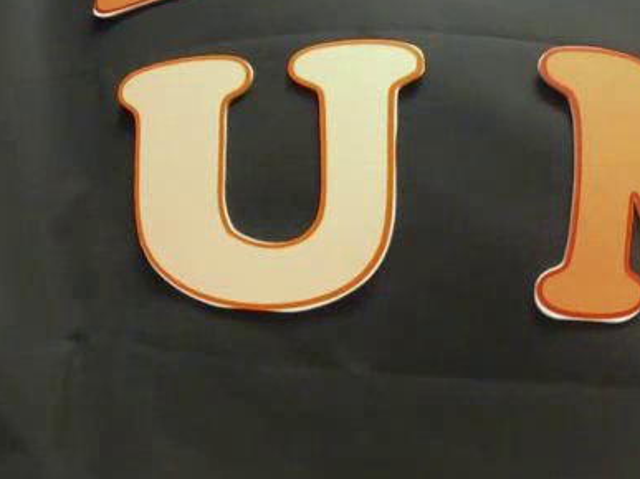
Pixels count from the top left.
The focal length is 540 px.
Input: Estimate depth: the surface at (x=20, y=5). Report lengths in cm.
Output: 57.7 centimeters.
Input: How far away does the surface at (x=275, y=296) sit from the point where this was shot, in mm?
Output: Somewhere near 530 millimeters.
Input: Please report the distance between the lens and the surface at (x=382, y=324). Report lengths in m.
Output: About 0.517 meters from the camera.
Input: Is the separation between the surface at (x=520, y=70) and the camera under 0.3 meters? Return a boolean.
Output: false
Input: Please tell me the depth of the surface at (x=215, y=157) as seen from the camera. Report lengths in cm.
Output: The depth is 55.4 centimeters.
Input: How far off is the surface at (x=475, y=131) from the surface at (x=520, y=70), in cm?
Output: About 9.7 centimeters apart.
